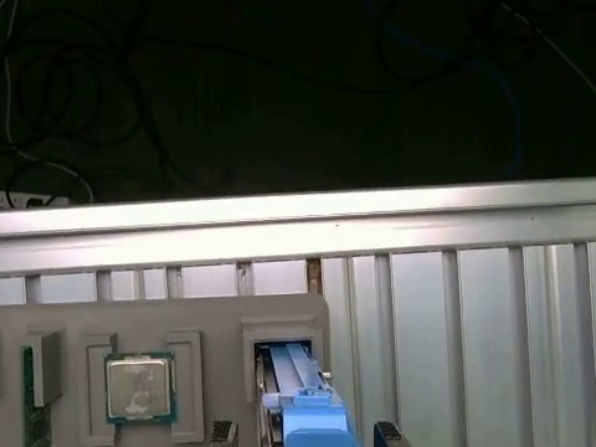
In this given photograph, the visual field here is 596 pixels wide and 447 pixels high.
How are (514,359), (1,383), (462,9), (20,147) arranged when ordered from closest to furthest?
(1,383) < (514,359) < (20,147) < (462,9)

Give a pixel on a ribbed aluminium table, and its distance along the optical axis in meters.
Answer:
(479,319), 0.287 meters

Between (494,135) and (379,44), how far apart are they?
0.346 metres

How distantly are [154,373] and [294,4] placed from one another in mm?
1076

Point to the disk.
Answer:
(299,383)

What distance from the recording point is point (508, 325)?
0.946 ft

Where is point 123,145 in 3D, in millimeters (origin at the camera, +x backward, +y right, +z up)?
(-1109, -396, 176)

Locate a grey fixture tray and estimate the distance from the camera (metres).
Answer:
(134, 319), 0.262 metres

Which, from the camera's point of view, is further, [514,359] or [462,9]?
[462,9]

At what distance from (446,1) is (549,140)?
408 millimetres

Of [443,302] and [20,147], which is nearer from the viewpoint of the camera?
[443,302]

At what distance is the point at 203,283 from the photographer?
0.275m

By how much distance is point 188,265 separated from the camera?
276 mm

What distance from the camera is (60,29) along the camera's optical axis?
3.668 feet

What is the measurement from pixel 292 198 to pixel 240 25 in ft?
3.190

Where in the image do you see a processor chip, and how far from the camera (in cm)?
[142,388], 24.9 cm

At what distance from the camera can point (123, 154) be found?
110.8 centimetres

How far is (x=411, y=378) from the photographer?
28.2cm

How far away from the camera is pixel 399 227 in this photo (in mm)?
289

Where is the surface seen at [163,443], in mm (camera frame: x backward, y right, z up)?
(-258, -73, -120)

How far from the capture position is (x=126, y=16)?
3.695ft
